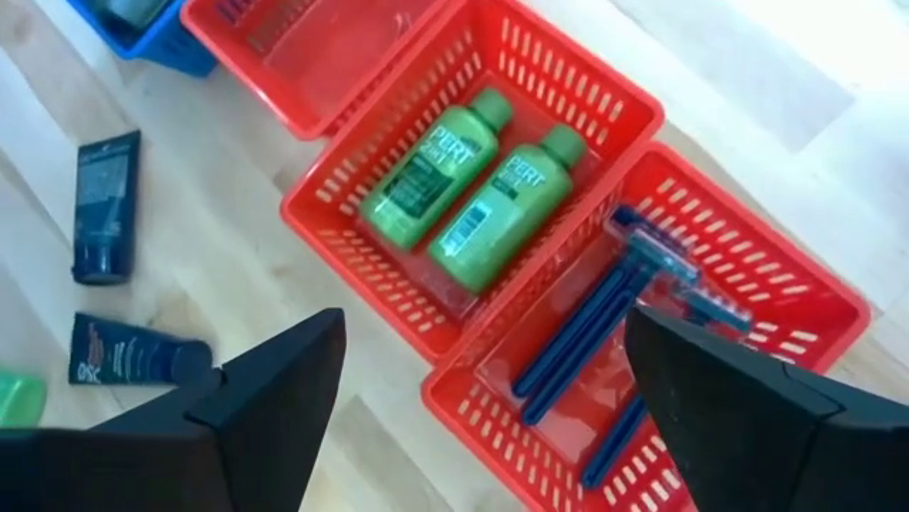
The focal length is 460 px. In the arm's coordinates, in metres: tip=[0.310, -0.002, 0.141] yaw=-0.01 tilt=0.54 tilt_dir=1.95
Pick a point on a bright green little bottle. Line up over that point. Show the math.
Bright green little bottle: pixel (23, 390)
Going straight down, the gripper lands at: (531, 326)
Error right in the picture ≈ -0.312 m
Error up in the picture ≈ -0.041 m
Picture right, in the arm's axes = (cos(yaw), sin(yaw)) = (cos(-0.01), sin(-0.01)) = (1.000, -0.010)
Picture up, in the arm's axes = (-sin(yaw), cos(yaw)) = (0.010, 1.000)
Move = error right × picture right + error up × picture up = -0.312 × (1.000, -0.010) + (-0.041) × (0.010, 1.000) = (-0.312, -0.038) m
New position = tip + move = (0.310, -0.002) + (-0.312, -0.038) = (-0.002, -0.040) m
Distance to move = √((-0.312)² + (-0.038)²) = 0.314 m
Lined up already (within 0.02 m)? 0.314 ≥ 0.02, so no
